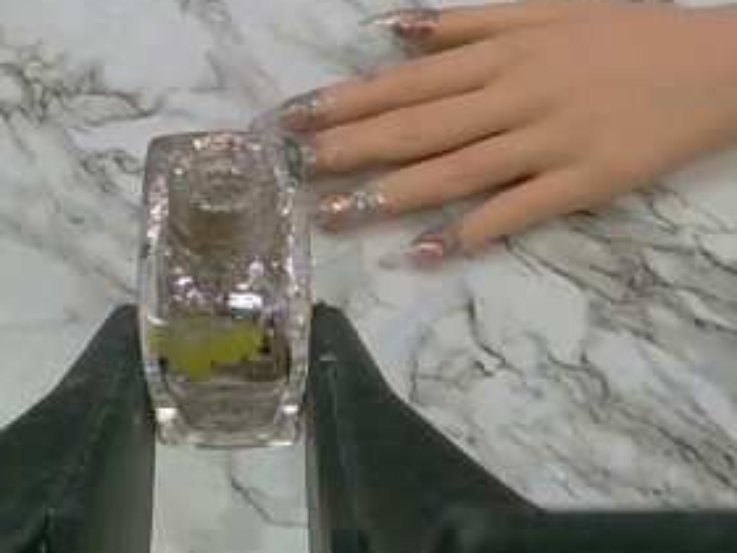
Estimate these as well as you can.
Find the distance between the point at (x=269, y=338) and the camera. Report lengths in cm. Round it. Spell it out.
Twelve centimetres
Depth reading at the point at (x=269, y=535)? Report lengths in cm. Round it. Spell it out.
Twenty-nine centimetres
Straight-line distance, the point at (x=593, y=140) to the point at (x=72, y=59)? Report lengths in cm. Round it. Spell it out.
Nineteen centimetres
Find the depth of the point at (x=593, y=140). Report lengths in cm. Round it. Spell it out.
Thirty-five centimetres
Work out how far the point at (x=203, y=388) is from the camera's viewpoint. Report lengths in cm. Round it. Spell it out.
Twelve centimetres
The point at (x=161, y=351) closer than the point at (x=135, y=225)?
Yes
i need the depth for the point at (x=72, y=59)
Report lengths in cm. Round it. Spell it out.
Thirty-seven centimetres
